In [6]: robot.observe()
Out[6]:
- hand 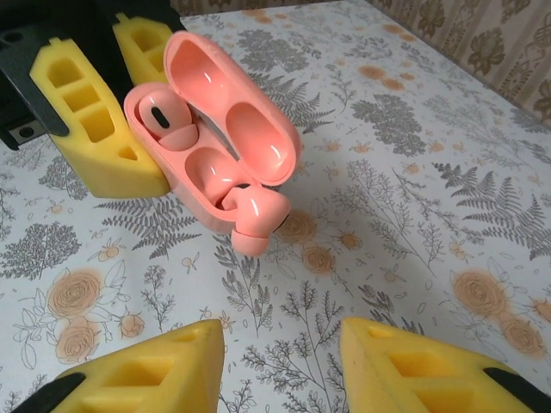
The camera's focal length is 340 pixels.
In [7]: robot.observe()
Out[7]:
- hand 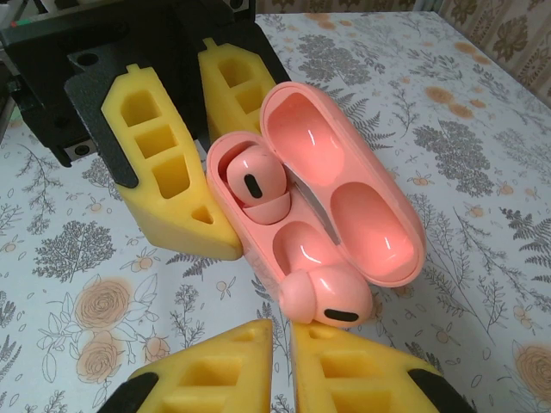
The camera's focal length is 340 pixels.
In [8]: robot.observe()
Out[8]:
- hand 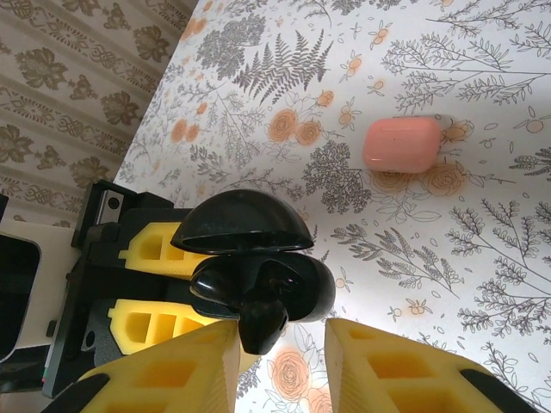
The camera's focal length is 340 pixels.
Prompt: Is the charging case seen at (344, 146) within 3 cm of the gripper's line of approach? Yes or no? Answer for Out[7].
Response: no

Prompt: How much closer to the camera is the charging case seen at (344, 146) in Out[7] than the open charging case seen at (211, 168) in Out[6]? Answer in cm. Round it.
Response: 4

